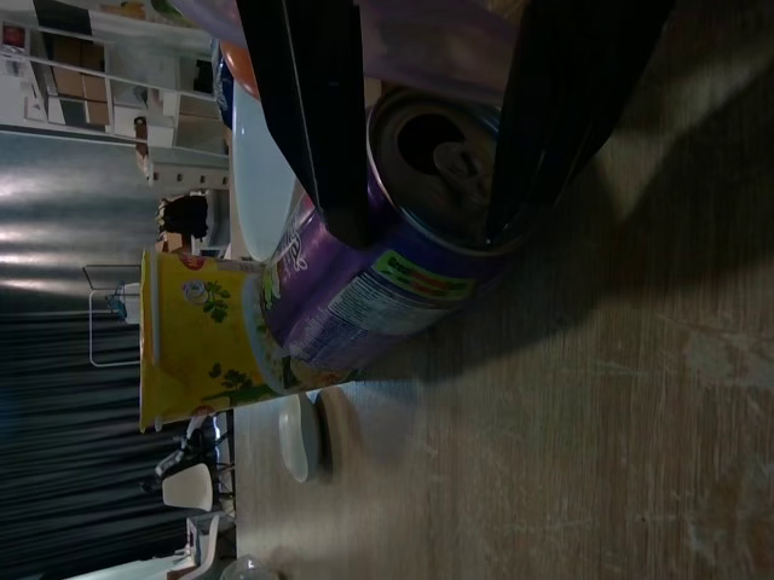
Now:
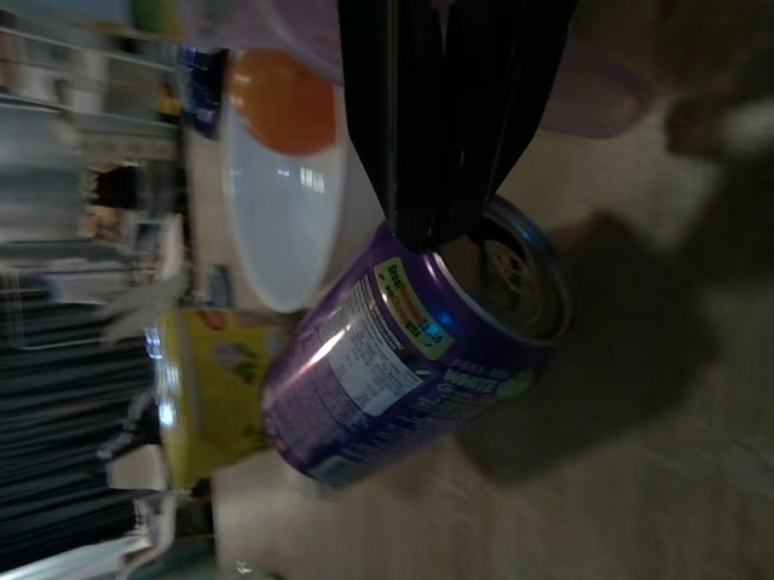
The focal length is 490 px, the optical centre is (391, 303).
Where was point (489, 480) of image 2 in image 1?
[457, 426]
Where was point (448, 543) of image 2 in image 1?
[423, 507]
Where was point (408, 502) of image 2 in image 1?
[389, 468]
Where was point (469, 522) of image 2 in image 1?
[441, 479]
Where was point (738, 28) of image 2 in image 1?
out of view
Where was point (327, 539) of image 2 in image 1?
[324, 525]
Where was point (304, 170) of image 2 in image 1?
hidden
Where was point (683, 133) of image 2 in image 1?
moved
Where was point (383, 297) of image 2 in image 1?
moved
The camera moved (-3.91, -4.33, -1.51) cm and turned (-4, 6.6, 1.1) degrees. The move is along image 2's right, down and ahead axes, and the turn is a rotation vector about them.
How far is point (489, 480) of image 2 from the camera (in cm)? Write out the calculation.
Same point in image 1: (457, 426)
Lens distortion: small
Corrected for the turn = (457, 426) rotated by (4, -6.6, -1.1) degrees = (402, 389)
Disparity in y = 389 - 480 = -91 px
Pixels from centre = 389 - 303 = 86 px
Depth = (focal length * move down - pixels from centre * move ahead) / disparity = (490 * (-4.33) - 86 * (-1.51)) / (-91) = (-2121.7 - (-129.86)) / (-91) = -1991.84 / (-91) = 21.9 cm
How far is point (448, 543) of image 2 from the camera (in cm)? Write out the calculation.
Same point in image 1: (423, 507)
Lens distortion: small
Corrected for the turn = (423, 507) rotated by (4, -6.6, -1.1) degrees = (370, 468)
Disparity in x = 370 - 448 = -78 px
Pixels from centre = 370 - 391 = -21 px
Depth = (focal length * move right - pixels from centre * move ahead) / disparity = (490 * (-3.91) - (-21) * (-1.51)) / (-78) = (-1915.9 - 31.71) / (-78) = -1947.61 / (-78) = 25.0 cm
